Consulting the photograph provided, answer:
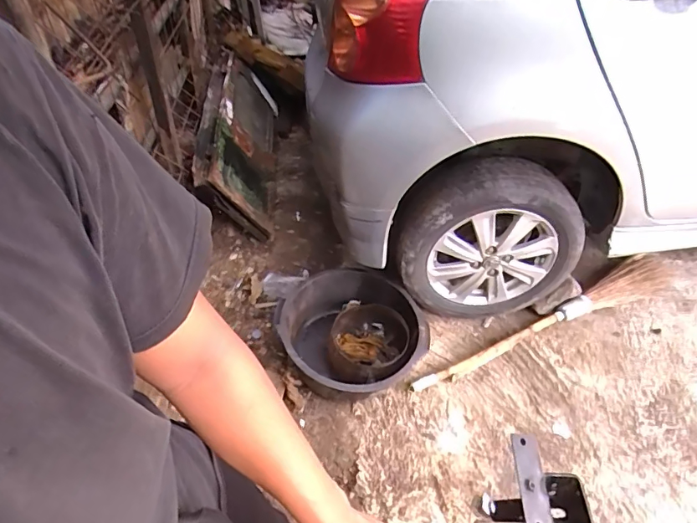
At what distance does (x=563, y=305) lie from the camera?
5.170 ft

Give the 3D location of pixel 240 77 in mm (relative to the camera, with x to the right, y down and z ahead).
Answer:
(-485, -827, 2120)

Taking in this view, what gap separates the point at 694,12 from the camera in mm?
1022

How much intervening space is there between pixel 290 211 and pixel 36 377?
1719 millimetres

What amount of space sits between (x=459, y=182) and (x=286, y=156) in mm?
1022

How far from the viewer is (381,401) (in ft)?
4.670

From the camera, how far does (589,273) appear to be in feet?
5.635

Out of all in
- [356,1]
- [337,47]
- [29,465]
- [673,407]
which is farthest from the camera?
[673,407]

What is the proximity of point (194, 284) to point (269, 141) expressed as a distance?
5.929ft

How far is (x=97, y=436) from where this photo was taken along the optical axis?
0.260 metres

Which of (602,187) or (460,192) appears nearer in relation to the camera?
(460,192)

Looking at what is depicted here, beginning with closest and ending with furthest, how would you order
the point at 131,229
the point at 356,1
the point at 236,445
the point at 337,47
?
the point at 131,229, the point at 236,445, the point at 356,1, the point at 337,47

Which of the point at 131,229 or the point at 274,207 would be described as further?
the point at 274,207

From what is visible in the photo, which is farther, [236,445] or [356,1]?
[356,1]

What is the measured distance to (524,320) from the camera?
64.13 inches

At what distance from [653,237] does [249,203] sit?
4.280 ft

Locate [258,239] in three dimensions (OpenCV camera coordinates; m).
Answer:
(-0.344, -0.083, 1.793)

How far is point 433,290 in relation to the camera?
1.520 meters

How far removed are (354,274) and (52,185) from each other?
4.334 feet

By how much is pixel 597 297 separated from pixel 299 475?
1.440m

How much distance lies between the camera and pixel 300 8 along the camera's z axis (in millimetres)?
2529

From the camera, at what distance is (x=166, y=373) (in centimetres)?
38.3

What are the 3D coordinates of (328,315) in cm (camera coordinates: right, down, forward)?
(-6.8, 18.1, 159.7)
